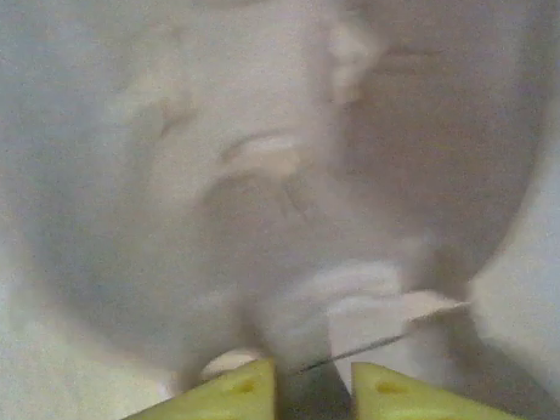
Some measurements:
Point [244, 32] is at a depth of 87 mm.
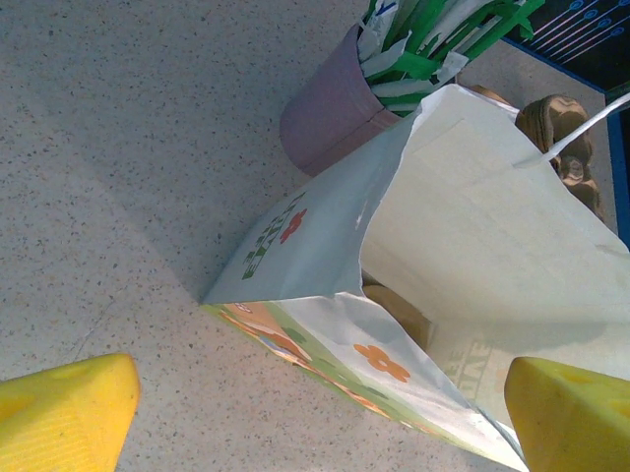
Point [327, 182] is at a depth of 228 mm.
